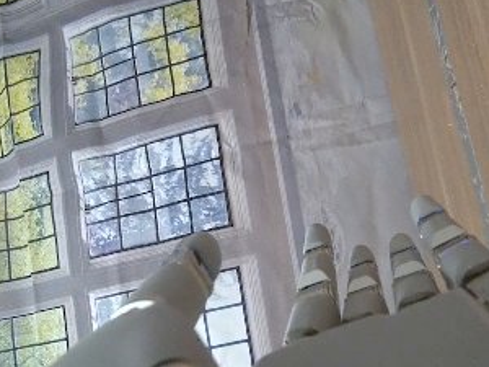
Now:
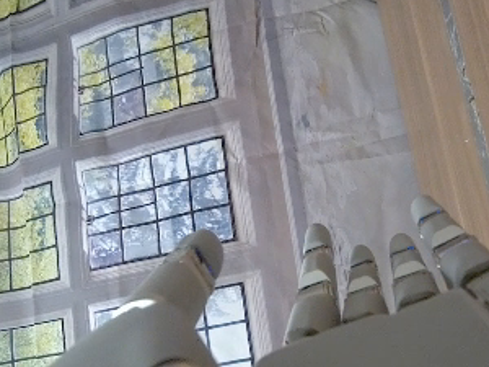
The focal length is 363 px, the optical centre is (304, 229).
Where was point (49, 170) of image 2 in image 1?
[46, 160]
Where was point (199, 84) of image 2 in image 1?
[192, 73]
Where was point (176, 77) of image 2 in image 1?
[169, 67]
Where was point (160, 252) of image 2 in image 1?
[158, 239]
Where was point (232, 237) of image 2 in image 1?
[227, 223]
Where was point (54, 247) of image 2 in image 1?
[53, 236]
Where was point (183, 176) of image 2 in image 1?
[178, 165]
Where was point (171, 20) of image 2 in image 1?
[163, 10]
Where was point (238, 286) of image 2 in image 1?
[235, 270]
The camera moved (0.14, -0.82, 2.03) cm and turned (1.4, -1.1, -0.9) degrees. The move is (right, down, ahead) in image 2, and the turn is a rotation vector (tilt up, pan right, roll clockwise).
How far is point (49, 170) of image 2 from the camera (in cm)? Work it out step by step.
Same point in image 1: (46, 160)
Lens distortion: small, but non-square pixels can throw off triangulation
Depth by eye ≈ 66.8 cm
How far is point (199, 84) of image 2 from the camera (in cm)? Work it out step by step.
Same point in image 1: (192, 73)
Lens distortion: small, but non-square pixels can throw off triangulation
Depth by eye ≈ 63.2 cm
